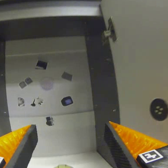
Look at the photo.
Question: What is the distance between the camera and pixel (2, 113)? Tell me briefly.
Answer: I'd estimate 44.3 cm.

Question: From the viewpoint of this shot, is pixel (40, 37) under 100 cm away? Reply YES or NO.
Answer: YES

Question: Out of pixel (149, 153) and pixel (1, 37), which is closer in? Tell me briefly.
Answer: Pixel (149, 153) is in front.

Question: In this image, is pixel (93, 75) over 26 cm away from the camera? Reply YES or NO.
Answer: YES

